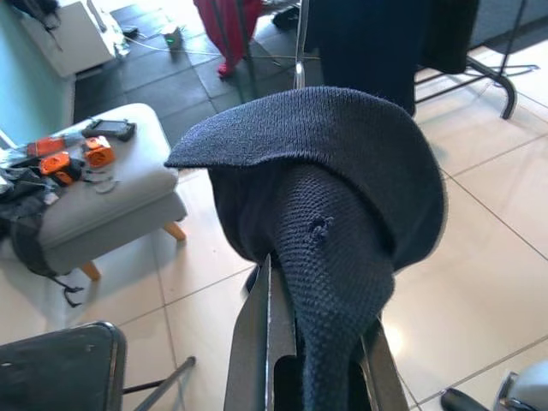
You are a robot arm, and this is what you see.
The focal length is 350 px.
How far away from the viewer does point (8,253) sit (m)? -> 0.988 metres
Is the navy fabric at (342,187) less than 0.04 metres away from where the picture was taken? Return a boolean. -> false
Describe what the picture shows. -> A gripper holds up a piece of dark knitted fabric in a tiled room, with a cushioned stool holding orange and black items on the left and more furniture around it.
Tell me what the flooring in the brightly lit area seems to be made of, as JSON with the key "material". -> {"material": "glossy tile"}
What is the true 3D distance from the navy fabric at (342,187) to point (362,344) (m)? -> 0.031 metres
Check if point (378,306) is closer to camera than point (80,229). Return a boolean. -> true
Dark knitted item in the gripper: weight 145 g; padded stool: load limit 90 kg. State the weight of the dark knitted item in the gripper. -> 145 g
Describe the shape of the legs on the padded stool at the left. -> They are short, slanted pegs.
